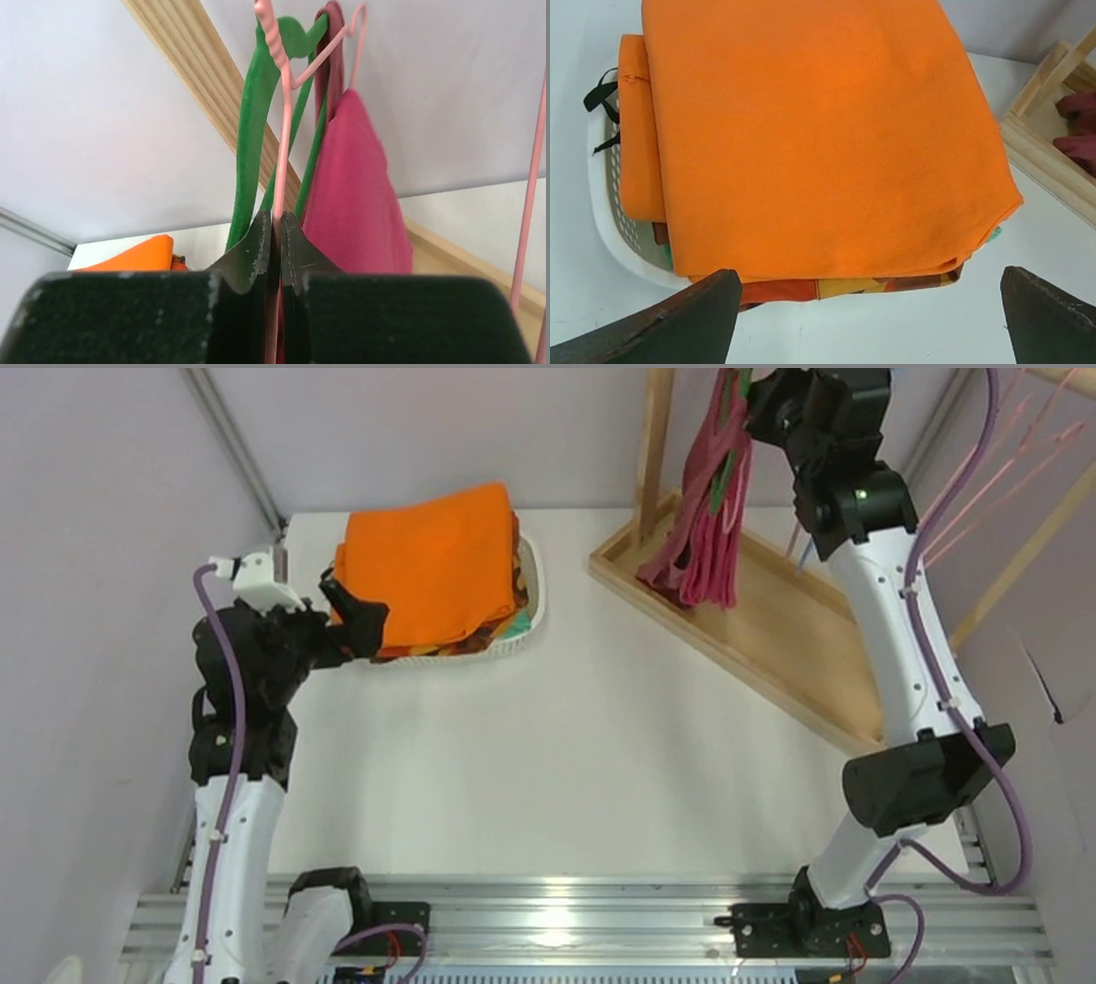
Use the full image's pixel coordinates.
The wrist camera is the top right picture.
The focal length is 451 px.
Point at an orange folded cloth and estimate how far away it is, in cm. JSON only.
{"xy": [812, 115], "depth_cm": 34.6}
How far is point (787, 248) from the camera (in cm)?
30.1
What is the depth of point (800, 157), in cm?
32.8
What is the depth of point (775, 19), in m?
0.374
